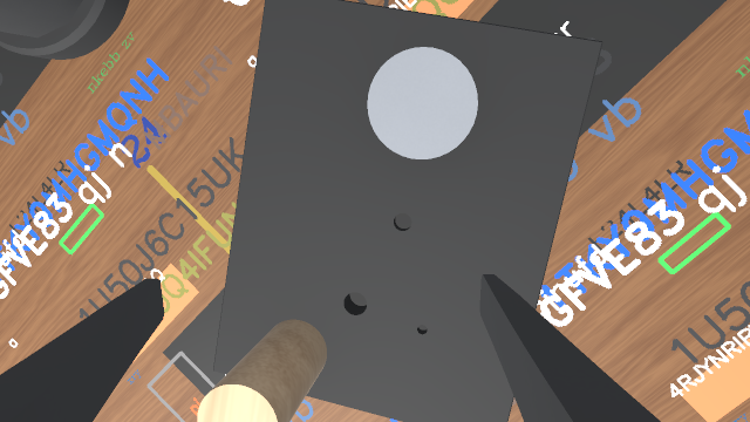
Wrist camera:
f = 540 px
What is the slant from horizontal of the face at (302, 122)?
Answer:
0 degrees
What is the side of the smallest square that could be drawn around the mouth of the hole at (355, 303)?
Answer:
10 mm
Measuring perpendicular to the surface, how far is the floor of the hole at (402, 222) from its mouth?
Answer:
5 mm
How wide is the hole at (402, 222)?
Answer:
7 mm
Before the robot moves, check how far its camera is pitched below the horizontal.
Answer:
77 degrees
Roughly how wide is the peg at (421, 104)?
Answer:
38 mm
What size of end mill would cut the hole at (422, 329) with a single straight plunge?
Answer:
4 mm
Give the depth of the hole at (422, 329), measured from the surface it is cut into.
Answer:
5 mm
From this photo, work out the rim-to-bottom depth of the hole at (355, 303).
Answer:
12 mm
